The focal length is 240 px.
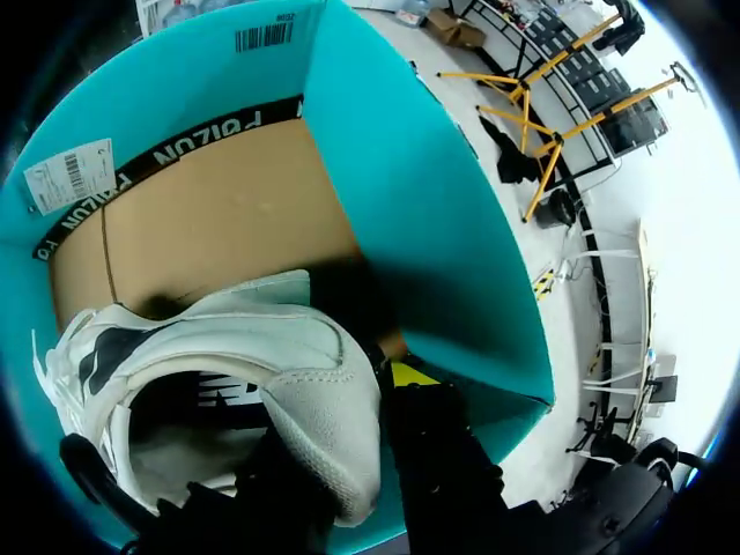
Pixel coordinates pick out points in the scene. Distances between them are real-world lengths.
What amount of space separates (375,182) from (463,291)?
0.088 m

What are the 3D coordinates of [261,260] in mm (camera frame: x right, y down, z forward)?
(-92, -10, 190)

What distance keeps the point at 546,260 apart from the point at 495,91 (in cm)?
163.5

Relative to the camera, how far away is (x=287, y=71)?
143 millimetres

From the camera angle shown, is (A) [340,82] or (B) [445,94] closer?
(A) [340,82]

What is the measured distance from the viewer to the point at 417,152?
0.106 meters

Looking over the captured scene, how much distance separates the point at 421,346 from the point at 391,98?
0.575ft

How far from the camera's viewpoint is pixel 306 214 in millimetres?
206

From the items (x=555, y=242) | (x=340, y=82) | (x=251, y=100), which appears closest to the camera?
(x=340, y=82)

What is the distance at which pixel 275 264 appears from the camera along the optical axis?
0.194 m

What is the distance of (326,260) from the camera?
0.206m

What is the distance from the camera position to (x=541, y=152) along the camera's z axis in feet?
4.482

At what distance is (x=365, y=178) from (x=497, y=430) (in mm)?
170

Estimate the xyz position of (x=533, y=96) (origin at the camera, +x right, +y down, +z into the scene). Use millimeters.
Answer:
(1615, -1762, 1557)

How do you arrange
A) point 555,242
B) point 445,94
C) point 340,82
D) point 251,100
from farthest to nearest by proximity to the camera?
point 555,242
point 445,94
point 251,100
point 340,82

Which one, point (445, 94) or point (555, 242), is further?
point (555, 242)

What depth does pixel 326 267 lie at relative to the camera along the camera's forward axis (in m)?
0.206

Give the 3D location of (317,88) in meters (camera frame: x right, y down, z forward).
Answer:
(-0.046, -0.155, 0.160)

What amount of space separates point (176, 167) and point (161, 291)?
12.3 centimetres

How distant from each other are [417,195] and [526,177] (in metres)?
1.906

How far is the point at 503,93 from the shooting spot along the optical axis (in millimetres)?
1348

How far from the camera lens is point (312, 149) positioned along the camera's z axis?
0.215 metres
